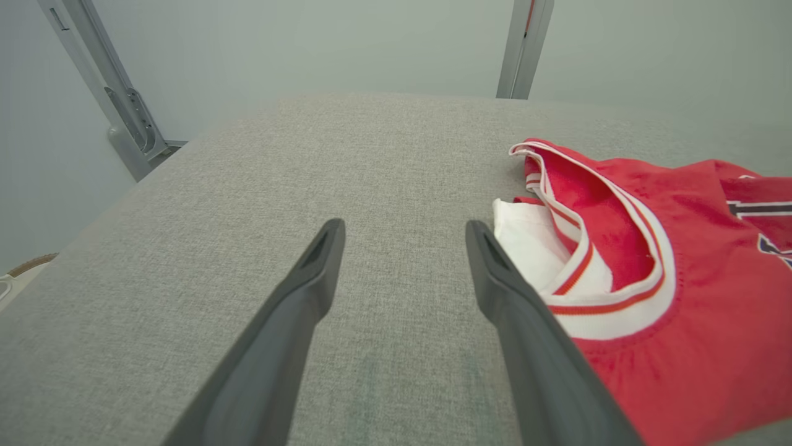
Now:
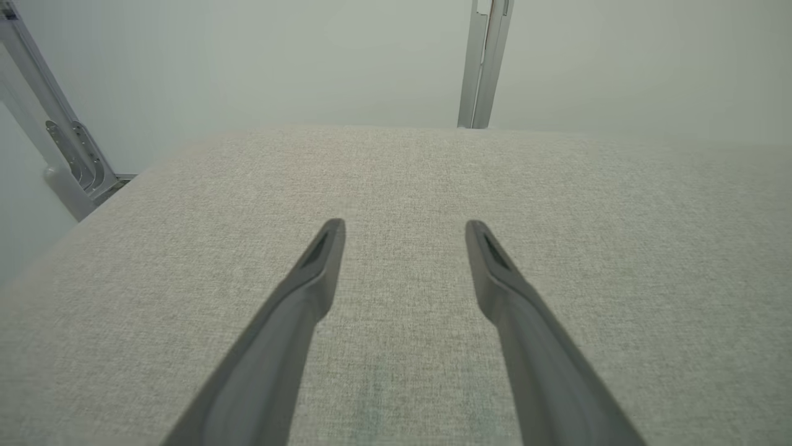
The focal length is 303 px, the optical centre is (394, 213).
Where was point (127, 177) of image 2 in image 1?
[176, 144]
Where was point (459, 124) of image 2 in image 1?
[498, 94]
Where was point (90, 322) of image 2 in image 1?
[187, 237]
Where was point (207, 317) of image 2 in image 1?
[290, 235]
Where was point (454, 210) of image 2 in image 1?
[505, 160]
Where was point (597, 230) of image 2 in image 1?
hidden
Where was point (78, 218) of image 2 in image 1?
[135, 178]
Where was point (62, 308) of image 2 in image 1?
[160, 227]
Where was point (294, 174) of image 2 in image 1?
[351, 127]
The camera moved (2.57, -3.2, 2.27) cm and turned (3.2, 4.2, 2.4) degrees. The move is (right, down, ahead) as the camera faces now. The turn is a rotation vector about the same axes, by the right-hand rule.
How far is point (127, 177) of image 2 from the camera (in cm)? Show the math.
In image 1: (176, 144)
Lens distortion: too large to triangulate
Depth ≈ 85.2 cm
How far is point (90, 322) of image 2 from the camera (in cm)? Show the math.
In image 1: (187, 237)
Lens distortion: too large to triangulate
Depth ≈ 17.6 cm
